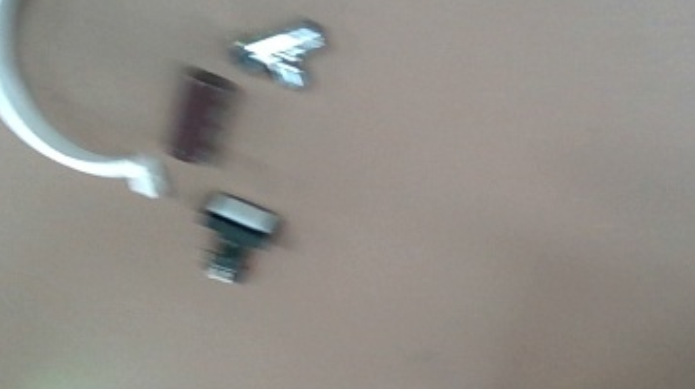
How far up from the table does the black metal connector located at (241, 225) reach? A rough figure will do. 3 cm.
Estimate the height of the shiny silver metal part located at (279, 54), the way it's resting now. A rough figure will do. 2 cm.
